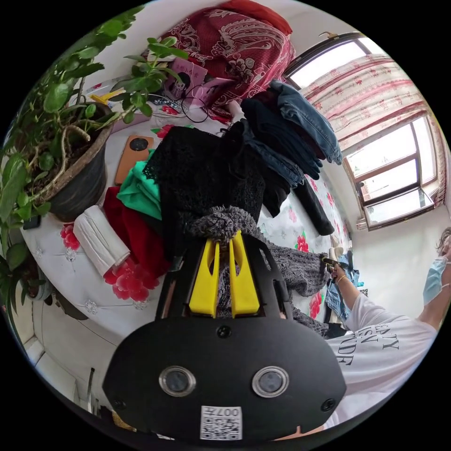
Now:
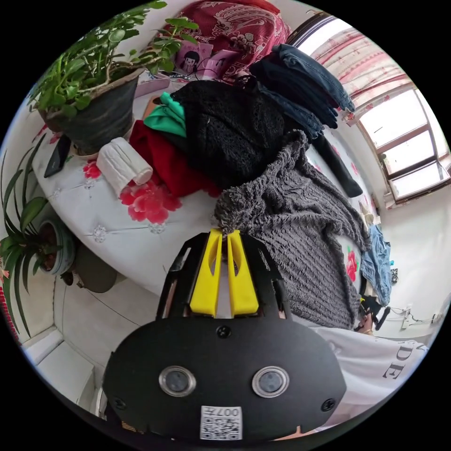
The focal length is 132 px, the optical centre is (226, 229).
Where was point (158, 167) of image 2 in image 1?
[135, 250]
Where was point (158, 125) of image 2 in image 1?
[132, 203]
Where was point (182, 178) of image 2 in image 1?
[159, 262]
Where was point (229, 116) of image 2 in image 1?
[206, 207]
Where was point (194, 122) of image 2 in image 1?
[168, 217]
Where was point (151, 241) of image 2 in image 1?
[137, 315]
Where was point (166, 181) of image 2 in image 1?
[144, 268]
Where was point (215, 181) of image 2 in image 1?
hidden
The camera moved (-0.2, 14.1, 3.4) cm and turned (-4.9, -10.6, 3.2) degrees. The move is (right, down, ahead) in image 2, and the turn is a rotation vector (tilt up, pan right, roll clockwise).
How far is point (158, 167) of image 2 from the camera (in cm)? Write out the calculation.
In image 1: (135, 250)
Lens distortion: too large to triangulate
Depth by eye: about 20.5 cm
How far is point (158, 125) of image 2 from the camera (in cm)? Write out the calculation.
In image 1: (132, 203)
Lens distortion: too large to triangulate
Depth by eye: about 18.3 cm
